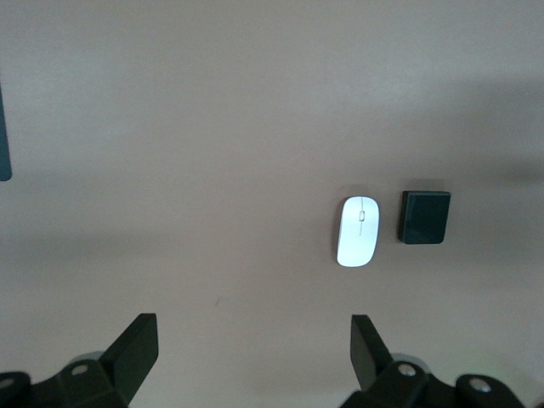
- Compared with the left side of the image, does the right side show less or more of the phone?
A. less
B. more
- B
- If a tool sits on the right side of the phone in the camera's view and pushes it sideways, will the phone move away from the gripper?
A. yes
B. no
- B
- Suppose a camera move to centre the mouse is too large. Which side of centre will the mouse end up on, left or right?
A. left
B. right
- A
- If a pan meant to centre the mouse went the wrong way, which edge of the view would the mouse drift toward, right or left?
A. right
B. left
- A
